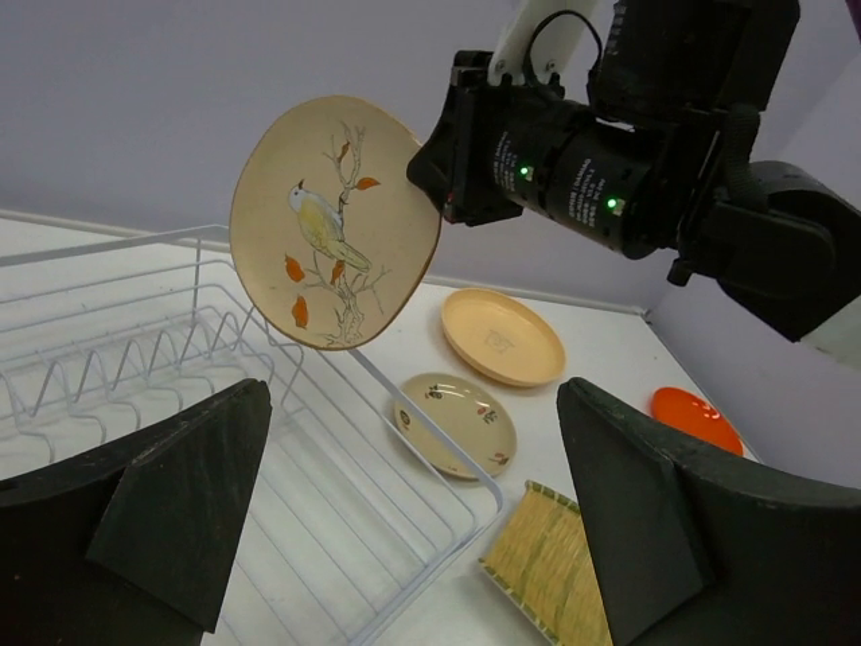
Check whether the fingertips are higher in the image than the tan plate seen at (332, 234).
No.
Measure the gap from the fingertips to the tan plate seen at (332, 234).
It's 31.6 centimeters.
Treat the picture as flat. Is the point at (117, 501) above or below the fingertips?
In the picture, the point at (117, 501) is below the fingertips.
